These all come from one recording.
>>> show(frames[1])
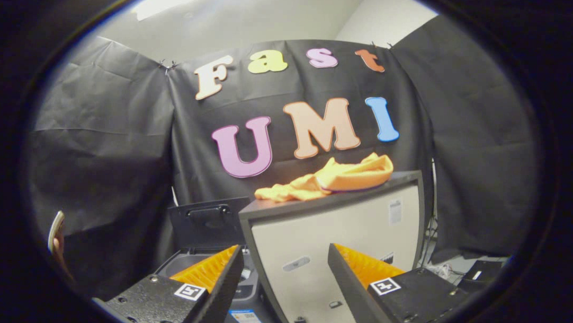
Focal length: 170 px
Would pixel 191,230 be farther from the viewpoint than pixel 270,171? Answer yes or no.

No

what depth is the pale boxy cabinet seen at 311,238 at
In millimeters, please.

The depth is 259 millimetres.

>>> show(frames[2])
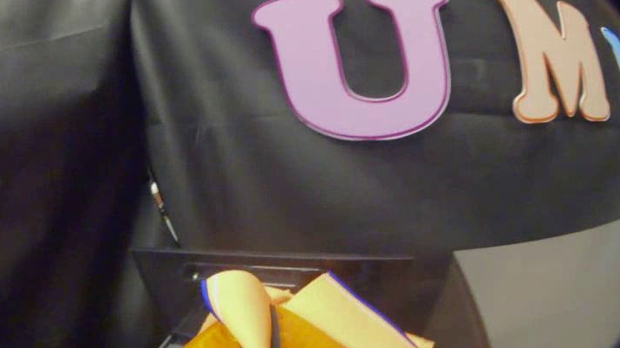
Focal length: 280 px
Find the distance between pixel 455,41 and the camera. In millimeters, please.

345 millimetres, roughly.

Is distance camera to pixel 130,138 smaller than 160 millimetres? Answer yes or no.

No

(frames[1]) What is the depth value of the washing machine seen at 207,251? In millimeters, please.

523 millimetres from the camera.

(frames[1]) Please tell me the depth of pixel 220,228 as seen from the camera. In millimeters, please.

About 525 millimetres from the camera.

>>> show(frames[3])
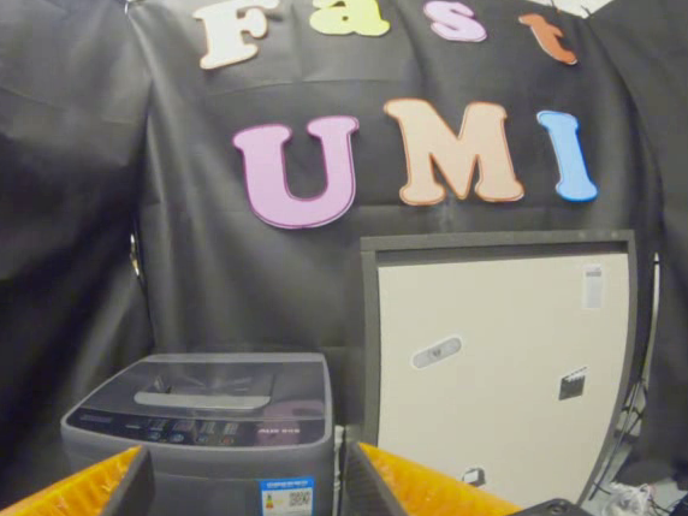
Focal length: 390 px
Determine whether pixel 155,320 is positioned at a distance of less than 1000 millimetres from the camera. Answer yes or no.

Yes

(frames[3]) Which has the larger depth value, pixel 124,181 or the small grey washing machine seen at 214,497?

Pixel 124,181.

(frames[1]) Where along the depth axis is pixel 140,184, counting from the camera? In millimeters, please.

Its depth is about 479 millimetres.

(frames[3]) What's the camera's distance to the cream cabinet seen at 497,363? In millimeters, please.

Somewhere near 386 millimetres.

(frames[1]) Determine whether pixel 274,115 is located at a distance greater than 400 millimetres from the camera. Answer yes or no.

Yes

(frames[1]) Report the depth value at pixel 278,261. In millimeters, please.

It's roughly 254 millimetres from the lens.

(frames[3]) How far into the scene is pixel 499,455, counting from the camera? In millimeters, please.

Roughly 389 millimetres.

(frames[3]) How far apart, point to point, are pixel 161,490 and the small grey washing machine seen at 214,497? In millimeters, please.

It comes to 64 millimetres.

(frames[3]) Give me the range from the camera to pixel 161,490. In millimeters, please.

340 millimetres, roughly.

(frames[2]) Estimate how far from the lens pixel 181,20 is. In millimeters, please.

I'd say 379 millimetres.

